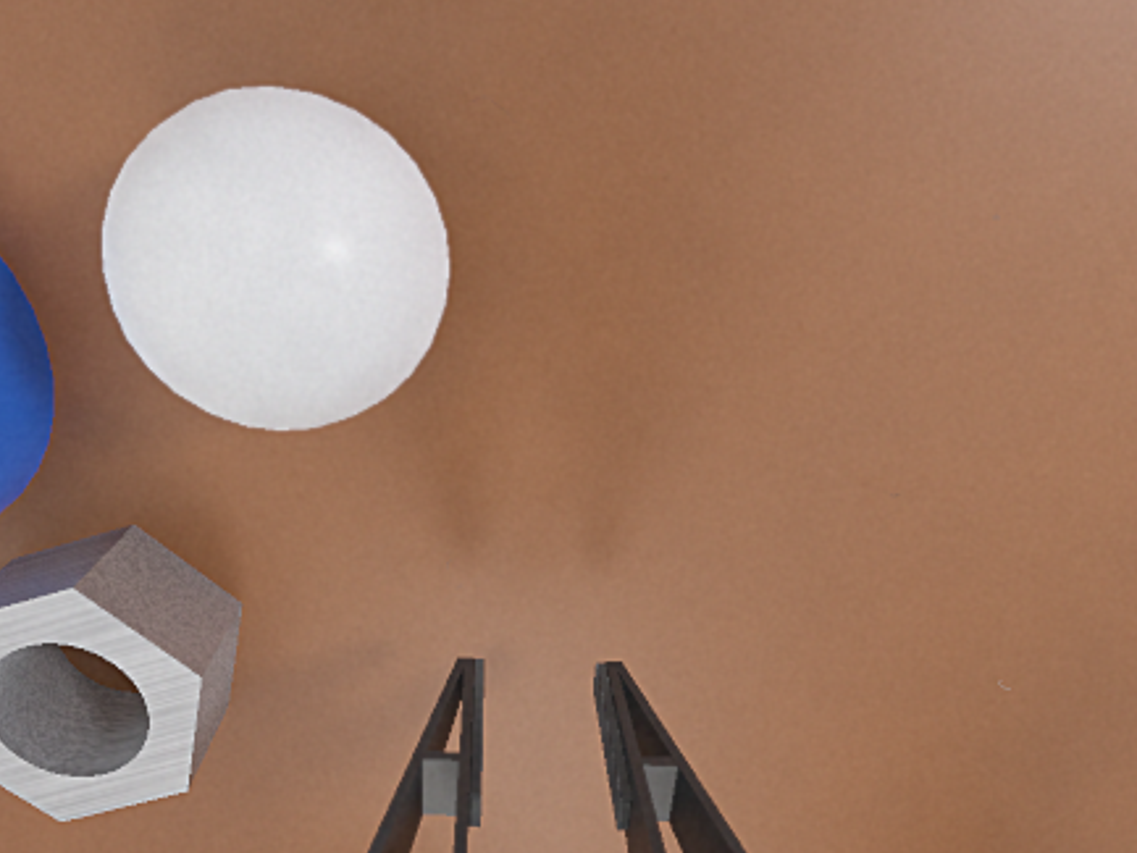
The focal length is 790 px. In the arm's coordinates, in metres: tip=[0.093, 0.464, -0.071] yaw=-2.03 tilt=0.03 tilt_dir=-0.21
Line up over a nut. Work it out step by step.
Nut: at (66, 712)
Spot straight below the gripper: (535, 620)
Offset right in the picture ~ -0.079 m
Offset up in the picture ~ -0.016 m
Picture right, in the arm's axes = (cos(yaw), sin(yaw)) = (cos(-2.03), sin(-2.03)) = (-0.443, -0.896)
Picture up, in the arm's axes = (-sin(yaw), cos(yaw)) = (0.896, -0.443)
Move = offset right * picture right + offset up * picture up = -0.079 * (-0.443, -0.896) + (-0.016) * (0.896, -0.443) = (0.021, 0.078) m
New position = tip + move = (0.093, 0.464) + (0.021, 0.078) = (0.114, 0.542) m
Distance to move = sqrt(0.021**2 + 0.078**2) = 0.081 m
Lined up to begin with (within 0.02 m)? 0.081 >= 0.02, so no
